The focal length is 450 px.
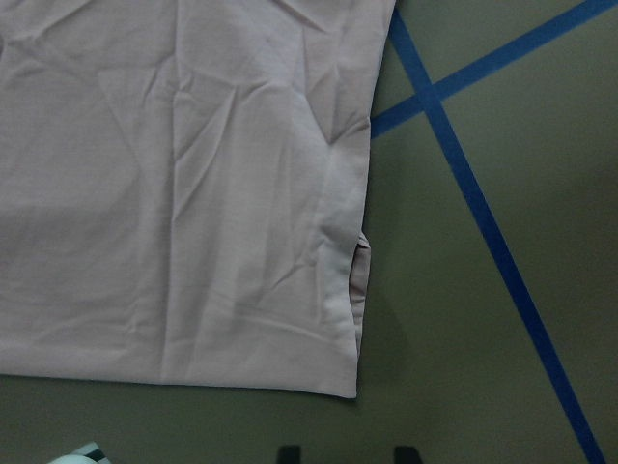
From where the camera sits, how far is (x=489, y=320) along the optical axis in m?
0.258

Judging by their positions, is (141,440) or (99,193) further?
(141,440)

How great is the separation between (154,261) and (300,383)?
105 mm

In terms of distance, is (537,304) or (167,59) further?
(537,304)

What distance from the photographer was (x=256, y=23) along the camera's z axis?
9.08 inches

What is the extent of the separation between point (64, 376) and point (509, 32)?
30.9 cm

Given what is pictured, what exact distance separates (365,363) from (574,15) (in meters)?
0.222

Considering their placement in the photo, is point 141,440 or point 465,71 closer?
point 465,71

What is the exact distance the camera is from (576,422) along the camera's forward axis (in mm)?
268

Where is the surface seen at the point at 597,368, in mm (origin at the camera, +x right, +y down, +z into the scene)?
(170, 82, 263)

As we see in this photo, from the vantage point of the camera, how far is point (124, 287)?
244 mm

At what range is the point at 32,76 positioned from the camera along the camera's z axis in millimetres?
230

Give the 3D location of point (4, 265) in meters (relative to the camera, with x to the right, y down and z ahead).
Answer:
(-0.167, 0.019, 0.243)

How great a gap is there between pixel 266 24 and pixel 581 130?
18.1 centimetres

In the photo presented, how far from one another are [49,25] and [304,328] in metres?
0.205

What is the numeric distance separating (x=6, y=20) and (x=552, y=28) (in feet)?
0.937

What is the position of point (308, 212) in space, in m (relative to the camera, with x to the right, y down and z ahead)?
(-0.001, -0.010, 0.237)

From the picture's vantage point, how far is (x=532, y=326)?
10.21 inches

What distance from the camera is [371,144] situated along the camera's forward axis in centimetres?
24.3

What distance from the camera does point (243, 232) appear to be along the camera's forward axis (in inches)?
9.43

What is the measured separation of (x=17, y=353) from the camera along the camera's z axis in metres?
0.248
